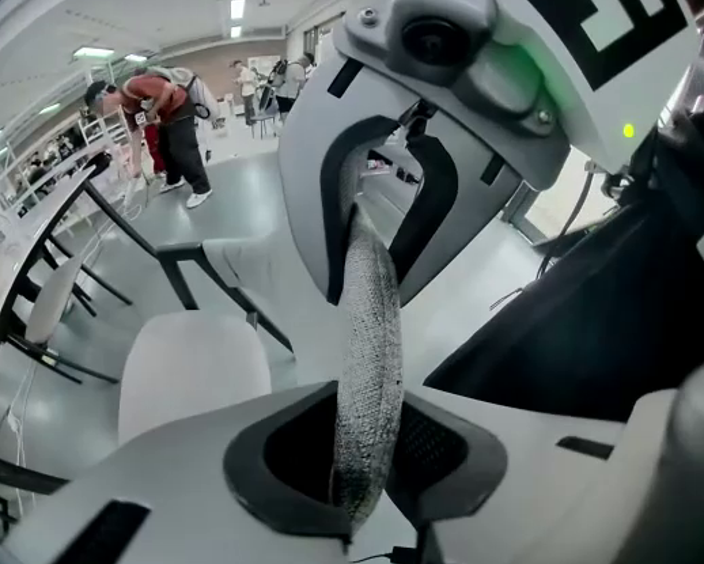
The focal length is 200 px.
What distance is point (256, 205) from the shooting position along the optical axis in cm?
155.8

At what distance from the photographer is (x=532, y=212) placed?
145.0cm

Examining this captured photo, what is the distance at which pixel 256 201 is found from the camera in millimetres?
1592

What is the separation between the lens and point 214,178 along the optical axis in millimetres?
1914

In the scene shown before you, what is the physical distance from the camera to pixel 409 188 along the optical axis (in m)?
1.53

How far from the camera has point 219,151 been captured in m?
2.88

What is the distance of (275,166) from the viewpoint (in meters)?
2.09
